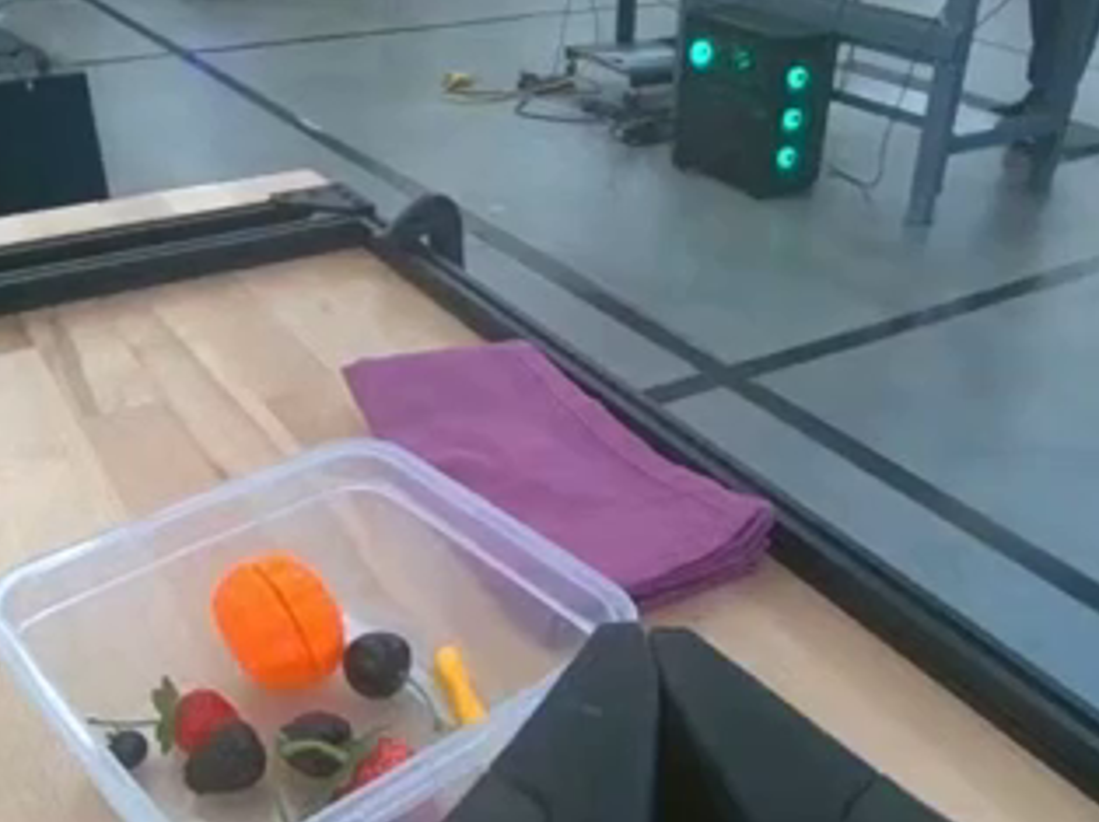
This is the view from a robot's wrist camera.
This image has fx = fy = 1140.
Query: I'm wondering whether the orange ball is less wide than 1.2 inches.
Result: no
